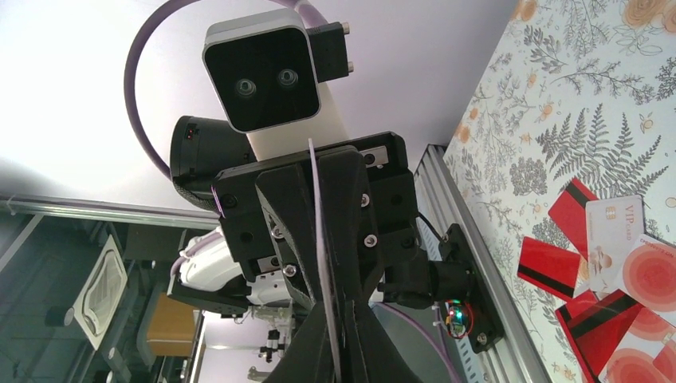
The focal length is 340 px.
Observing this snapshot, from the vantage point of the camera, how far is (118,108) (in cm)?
60.9

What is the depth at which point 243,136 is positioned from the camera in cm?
24.1

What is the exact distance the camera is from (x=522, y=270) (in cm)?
43.3

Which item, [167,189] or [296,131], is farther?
[167,189]

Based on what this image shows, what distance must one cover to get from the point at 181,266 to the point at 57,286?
3707mm

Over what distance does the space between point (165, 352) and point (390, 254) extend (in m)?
5.097

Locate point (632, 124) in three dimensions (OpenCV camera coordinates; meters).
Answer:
(0.273, -0.065, 0.315)

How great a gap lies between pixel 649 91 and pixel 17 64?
0.836 metres

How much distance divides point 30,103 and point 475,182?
0.775 meters

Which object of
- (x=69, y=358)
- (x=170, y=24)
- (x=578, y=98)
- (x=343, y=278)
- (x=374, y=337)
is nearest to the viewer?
(x=374, y=337)

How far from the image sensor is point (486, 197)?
524 mm

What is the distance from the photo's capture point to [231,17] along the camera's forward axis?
523 millimetres

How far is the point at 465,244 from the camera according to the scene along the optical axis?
547 millimetres

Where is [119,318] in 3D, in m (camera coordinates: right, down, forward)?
(-2.780, 1.570, 4.290)

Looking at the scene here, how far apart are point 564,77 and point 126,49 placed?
24.49 inches

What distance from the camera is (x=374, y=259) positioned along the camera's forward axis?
15.9 centimetres

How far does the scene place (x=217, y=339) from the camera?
3687 mm

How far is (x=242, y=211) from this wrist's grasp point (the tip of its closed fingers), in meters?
0.090

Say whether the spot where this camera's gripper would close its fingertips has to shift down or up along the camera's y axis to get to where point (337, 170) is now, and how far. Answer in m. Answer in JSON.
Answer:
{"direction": "up", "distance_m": 0.044}

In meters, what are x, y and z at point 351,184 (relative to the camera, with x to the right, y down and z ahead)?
(0.005, -0.004, 0.138)

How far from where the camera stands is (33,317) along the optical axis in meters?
2.907

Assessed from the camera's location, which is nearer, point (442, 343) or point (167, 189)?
point (442, 343)

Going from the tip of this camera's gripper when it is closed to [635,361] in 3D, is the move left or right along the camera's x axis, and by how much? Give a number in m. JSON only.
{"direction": "right", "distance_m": 0.251}

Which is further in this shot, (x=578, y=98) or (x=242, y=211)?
(x=578, y=98)

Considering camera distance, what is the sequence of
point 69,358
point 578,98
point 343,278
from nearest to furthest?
point 343,278
point 578,98
point 69,358

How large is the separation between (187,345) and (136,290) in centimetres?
118.7

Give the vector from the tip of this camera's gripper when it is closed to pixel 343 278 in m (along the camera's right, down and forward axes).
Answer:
(-0.001, -0.008, 0.011)
